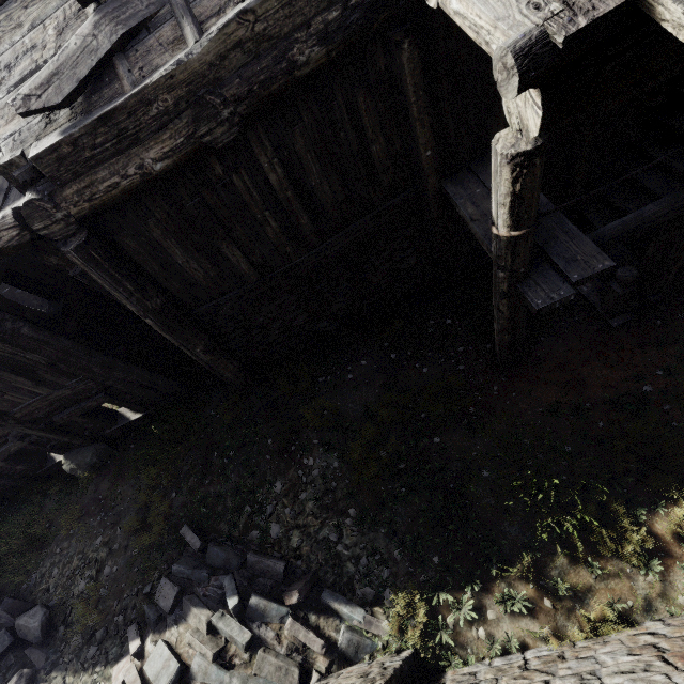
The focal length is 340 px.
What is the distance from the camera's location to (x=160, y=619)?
5664 millimetres

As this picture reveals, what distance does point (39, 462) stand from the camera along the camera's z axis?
856 centimetres

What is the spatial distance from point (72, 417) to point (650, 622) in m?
10.1

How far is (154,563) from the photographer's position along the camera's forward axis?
6.40m

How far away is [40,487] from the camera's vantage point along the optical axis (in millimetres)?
8570

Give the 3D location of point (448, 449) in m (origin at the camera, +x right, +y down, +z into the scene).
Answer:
(1.76, 1.78, 5.67)

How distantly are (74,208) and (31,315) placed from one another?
303 cm

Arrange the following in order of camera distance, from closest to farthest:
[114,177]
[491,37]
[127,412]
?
[491,37], [114,177], [127,412]

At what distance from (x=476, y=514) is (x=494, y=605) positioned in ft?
3.58

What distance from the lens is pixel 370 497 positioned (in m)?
5.74

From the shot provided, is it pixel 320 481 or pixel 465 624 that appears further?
pixel 320 481

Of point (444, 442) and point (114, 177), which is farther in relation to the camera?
point (444, 442)

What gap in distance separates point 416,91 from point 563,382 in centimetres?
488

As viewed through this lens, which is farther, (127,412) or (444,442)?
(127,412)

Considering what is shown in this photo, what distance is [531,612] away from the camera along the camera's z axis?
441 centimetres

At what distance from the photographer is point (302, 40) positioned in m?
3.65

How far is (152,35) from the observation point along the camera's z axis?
3.75 meters

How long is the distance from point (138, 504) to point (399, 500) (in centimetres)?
543

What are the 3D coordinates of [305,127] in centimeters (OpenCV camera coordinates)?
(-47, -275, 439)

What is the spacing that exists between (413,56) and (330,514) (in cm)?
659

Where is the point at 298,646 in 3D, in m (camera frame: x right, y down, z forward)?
(-0.60, 4.24, 4.77)

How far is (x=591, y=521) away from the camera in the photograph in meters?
4.61

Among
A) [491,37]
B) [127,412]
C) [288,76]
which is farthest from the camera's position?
[127,412]
